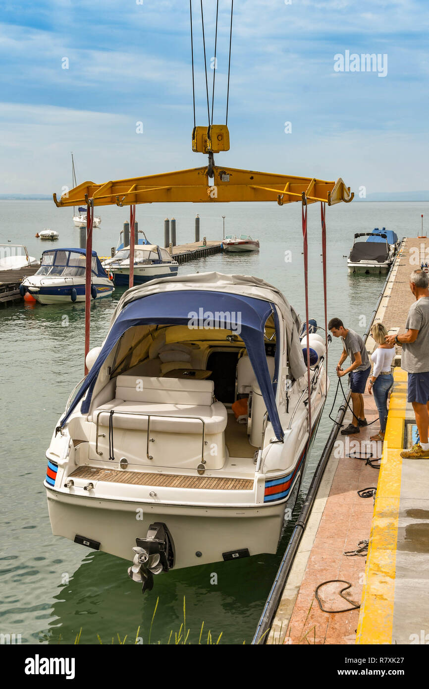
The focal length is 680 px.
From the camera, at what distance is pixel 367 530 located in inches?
267

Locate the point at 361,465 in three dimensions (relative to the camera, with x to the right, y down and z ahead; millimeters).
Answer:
(1878, 1548, 8672)

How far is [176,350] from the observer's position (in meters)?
9.56

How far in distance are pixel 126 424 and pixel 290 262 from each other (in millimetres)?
50248

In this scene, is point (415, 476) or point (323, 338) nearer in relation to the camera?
point (415, 476)

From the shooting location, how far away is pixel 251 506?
21.3 feet

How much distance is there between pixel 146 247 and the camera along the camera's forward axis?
36.3 meters

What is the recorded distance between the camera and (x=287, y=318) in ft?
28.3

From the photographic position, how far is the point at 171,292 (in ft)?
26.7

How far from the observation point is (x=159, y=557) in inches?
254

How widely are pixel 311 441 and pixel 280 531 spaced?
9.43 ft

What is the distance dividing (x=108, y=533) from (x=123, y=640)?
1.02 metres

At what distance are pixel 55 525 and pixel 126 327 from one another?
7.42 ft

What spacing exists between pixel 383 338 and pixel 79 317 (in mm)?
21122

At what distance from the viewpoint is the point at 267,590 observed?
729 cm

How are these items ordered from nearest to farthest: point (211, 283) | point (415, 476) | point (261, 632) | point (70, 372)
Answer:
1. point (261, 632)
2. point (415, 476)
3. point (211, 283)
4. point (70, 372)

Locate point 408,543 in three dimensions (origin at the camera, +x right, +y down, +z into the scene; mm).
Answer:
(1591, 1628, 5566)

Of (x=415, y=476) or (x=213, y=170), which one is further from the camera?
(x=213, y=170)

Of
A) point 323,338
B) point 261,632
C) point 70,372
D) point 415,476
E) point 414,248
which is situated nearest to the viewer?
point 261,632

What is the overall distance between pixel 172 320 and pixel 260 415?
1.55 metres

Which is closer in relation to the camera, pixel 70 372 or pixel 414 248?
pixel 70 372

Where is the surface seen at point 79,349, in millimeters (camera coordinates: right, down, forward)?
(-4303, 166, 21625)

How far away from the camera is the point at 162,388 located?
7.83 metres
